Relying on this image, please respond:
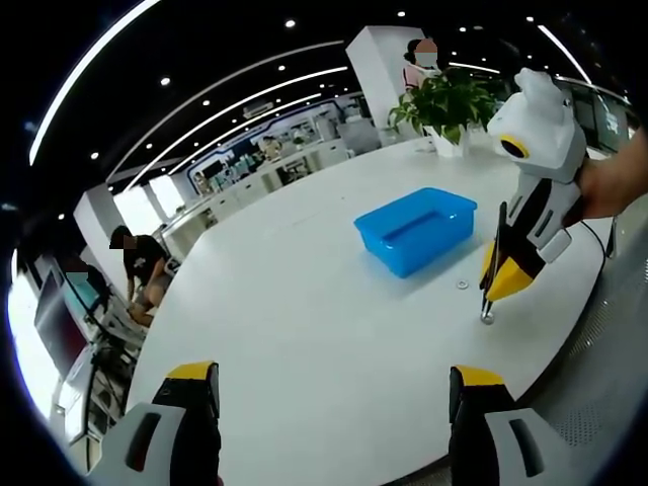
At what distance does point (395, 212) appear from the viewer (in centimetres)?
35.4

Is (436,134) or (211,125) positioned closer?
(436,134)

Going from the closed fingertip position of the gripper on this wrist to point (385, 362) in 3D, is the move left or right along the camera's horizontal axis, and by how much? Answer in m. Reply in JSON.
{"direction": "right", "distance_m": 0.047}

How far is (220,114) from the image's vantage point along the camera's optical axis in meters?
3.33

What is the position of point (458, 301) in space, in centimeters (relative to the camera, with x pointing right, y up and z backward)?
(14.4, -4.5, -22.1)

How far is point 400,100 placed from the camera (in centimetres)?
60.7

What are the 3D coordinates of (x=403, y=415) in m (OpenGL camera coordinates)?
(0.060, -0.136, -0.149)

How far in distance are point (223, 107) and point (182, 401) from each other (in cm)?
514.8

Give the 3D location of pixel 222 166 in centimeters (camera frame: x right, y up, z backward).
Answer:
(-263.4, 224.4, -407.7)

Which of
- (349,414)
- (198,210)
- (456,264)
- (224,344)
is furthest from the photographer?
(198,210)

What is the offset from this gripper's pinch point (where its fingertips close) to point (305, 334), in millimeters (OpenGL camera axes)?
(-43, -34, -149)

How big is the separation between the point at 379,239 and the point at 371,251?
0.07 metres

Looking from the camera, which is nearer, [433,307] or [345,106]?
[433,307]

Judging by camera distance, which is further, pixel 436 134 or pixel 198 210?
pixel 198 210

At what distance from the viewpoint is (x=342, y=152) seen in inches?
93.23

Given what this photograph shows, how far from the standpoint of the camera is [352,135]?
218.1cm

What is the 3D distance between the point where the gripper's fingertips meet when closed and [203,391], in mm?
78

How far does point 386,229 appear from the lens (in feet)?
1.18

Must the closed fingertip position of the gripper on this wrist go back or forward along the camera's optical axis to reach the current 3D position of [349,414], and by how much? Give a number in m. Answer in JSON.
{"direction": "forward", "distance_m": 0.051}

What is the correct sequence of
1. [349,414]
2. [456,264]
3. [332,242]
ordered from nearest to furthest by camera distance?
[349,414] → [456,264] → [332,242]

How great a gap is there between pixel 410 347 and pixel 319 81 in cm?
582.6

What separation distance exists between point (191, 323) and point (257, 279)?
186mm

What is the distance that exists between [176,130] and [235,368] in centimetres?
504.0

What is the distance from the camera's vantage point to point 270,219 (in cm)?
68.4

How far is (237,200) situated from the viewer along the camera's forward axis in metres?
2.34

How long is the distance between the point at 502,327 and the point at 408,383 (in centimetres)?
11.8

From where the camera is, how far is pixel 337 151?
2370mm
